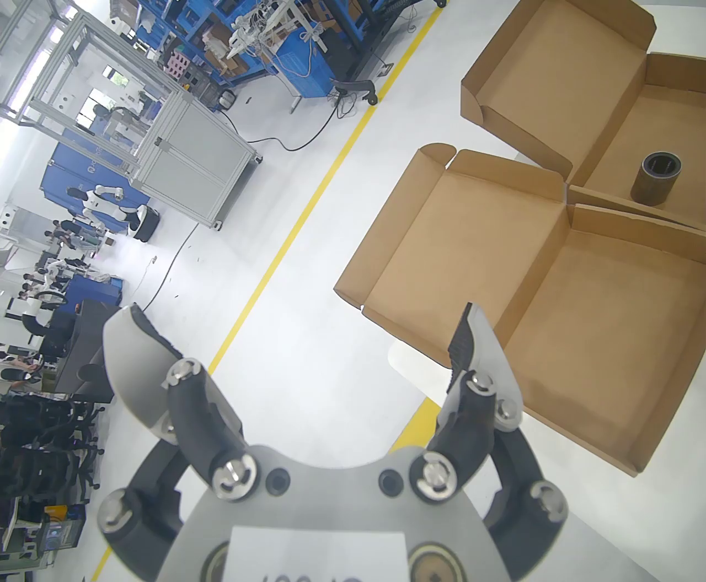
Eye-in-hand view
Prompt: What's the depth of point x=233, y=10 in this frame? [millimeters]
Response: About 2331 millimeters.

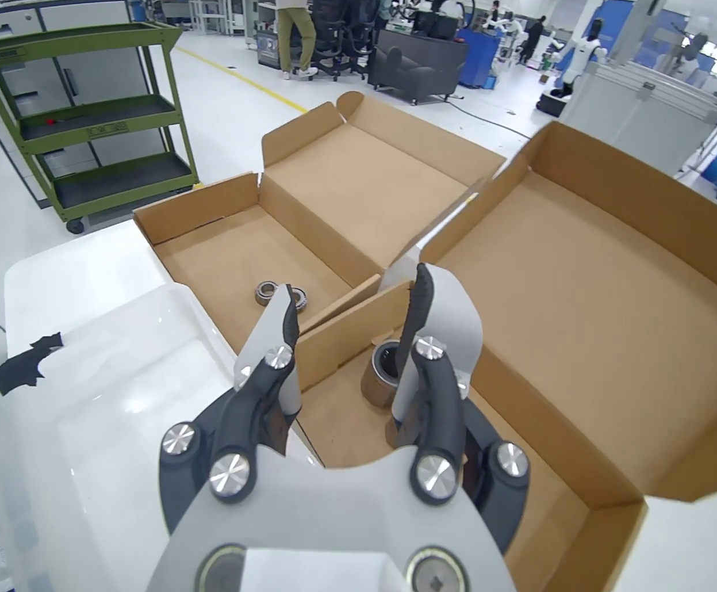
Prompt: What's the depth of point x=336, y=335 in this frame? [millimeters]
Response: About 308 millimeters.

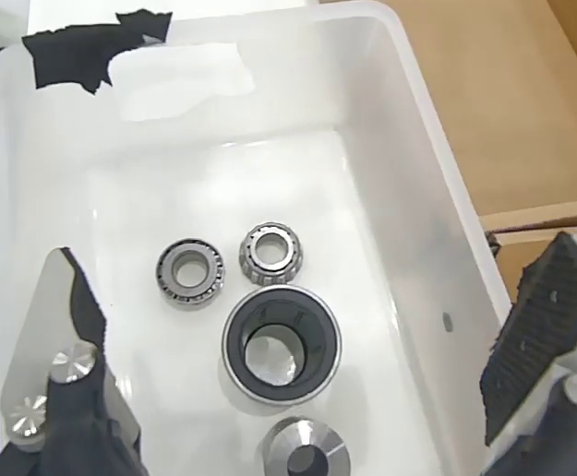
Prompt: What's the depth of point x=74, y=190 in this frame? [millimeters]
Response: About 276 millimeters.

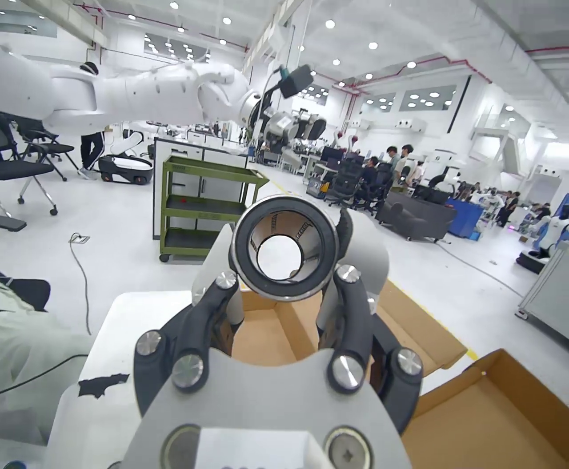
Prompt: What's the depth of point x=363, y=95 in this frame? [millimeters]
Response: About 6164 millimeters.

